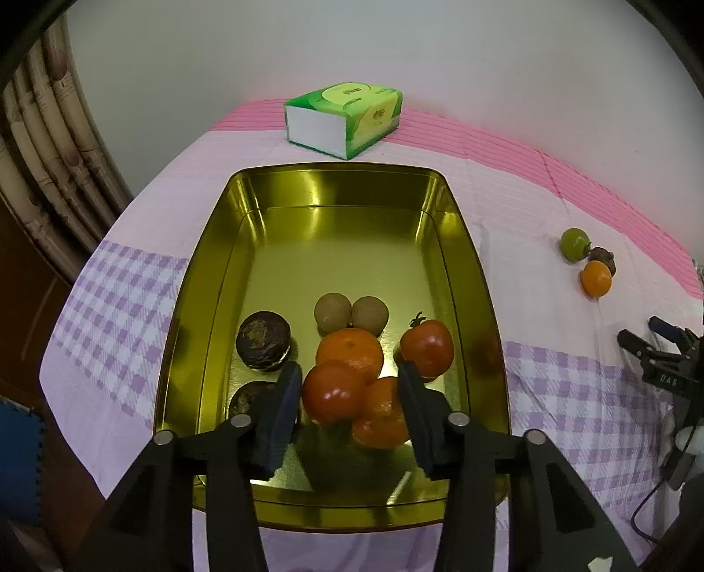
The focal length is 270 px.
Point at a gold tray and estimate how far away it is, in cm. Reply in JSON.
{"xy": [289, 235], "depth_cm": 22.1}
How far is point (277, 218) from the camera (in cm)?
23.0
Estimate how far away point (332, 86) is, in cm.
28.3
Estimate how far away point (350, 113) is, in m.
0.237
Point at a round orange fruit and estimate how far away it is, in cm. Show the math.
Location: (353, 346)
Edges: (321, 340), (383, 362)
Apparent size = sqrt((383 - 321)^2 + (362 - 340)^2) = 66 px
Physical size: about 3.6 cm
Distance from the camera = focal length * physical size / apparent size = 270 * 3.6 / 66 = 14.7 cm
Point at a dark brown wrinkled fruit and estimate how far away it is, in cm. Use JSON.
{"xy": [262, 344], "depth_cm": 15.1}
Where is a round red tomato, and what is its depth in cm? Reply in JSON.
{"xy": [426, 344], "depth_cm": 14.8}
